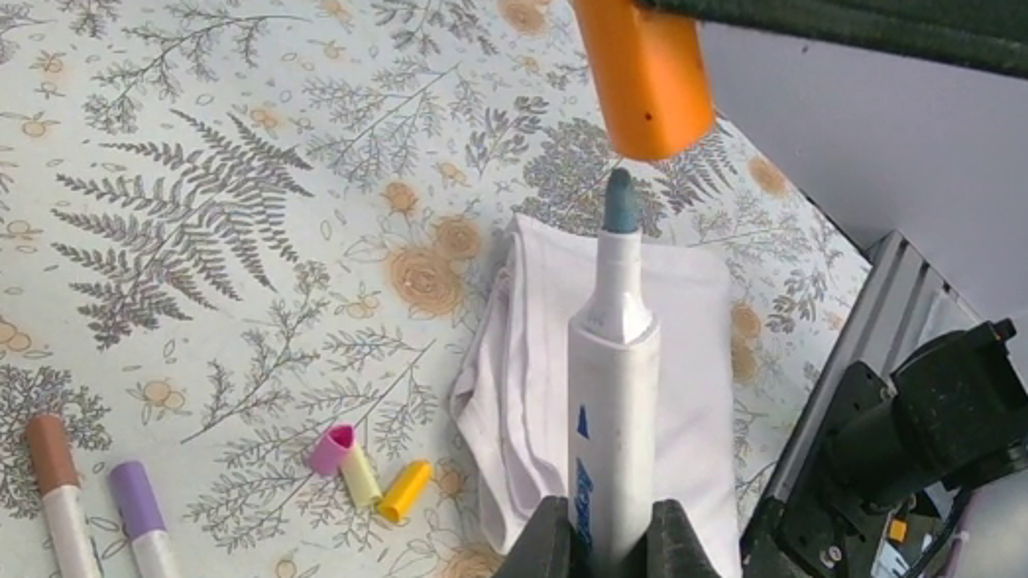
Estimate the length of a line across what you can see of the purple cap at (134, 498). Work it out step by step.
True span: about 2.9 cm
Edges: (123, 465), (146, 534)
Span in the image = sqrt((146 - 123)^2 + (534 - 465)^2) = 73 px
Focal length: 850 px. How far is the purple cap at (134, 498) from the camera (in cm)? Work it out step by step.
Distance from the camera = focal length * true span / span in the image = 850 * 2.9 / 73 = 33.8 cm
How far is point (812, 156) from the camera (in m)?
0.79
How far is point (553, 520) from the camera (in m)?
0.12
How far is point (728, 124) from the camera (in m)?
0.72
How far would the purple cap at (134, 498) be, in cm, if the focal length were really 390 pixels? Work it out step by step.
Distance from the camera = focal length * true span / span in the image = 390 * 2.9 / 73 = 15.5 cm
